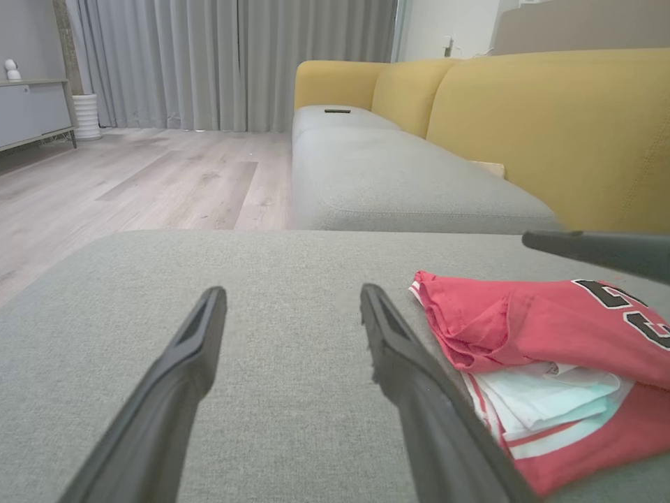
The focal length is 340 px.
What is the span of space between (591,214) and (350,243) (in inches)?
24.22

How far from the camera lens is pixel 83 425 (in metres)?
0.20

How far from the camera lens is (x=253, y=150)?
2.76 m

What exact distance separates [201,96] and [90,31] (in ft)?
3.88

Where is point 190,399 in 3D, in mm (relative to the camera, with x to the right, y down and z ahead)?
(-33, 34, 72)

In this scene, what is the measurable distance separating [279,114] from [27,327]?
12.180 ft

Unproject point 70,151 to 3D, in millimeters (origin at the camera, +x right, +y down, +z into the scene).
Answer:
(-2022, -773, 2369)

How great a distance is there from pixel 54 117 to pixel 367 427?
118.19 inches

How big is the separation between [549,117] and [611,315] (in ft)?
2.63

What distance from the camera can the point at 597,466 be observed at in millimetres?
211

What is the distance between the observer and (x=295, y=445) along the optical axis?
207 mm

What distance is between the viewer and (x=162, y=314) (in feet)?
0.97

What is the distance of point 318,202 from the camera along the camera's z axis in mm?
772

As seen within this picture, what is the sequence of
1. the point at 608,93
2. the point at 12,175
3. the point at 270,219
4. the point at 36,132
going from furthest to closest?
the point at 36,132 → the point at 12,175 → the point at 270,219 → the point at 608,93

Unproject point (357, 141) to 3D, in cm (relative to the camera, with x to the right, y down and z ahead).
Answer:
(7.4, -37.9, 120.9)

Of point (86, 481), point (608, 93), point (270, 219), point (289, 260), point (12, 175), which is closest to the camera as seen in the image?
point (86, 481)

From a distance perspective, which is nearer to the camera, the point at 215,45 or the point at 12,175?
the point at 12,175

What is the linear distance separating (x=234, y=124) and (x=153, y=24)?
1.16 meters

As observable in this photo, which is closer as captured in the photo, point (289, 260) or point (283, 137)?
point (289, 260)

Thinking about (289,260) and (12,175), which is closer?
(289,260)

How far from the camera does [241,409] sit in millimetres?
223

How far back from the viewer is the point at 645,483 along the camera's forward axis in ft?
0.70

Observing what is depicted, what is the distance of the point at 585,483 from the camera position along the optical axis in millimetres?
211
